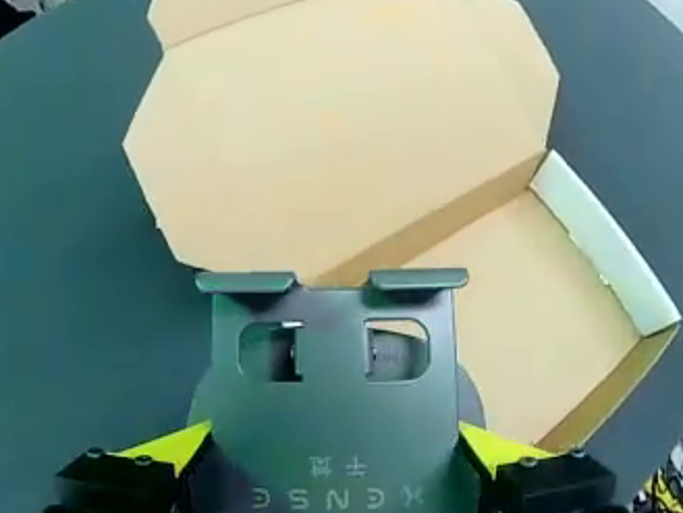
Query: Which one's nearer, the dark metal phone stand near column 331, row 372 or the spot at pixel column 73, row 158?
Result: dark metal phone stand near column 331, row 372
Query: Tell me the distance between the dark metal phone stand near column 331, row 372 and the spot at pixel column 565, row 84. Use cm. Just the number.
Result: 36.3
Query: Along the viewing direction, how far away is the spot at pixel column 42, row 100? Use cm. Just the number.
Result: 30.2
Query: Less than 80cm between the lens and the spot at pixel column 565, row 84?
Result: Yes
Query: Estimate the camera's range to the spot at pixel column 594, row 291. Use cm. Just the number.
Result: 25.6
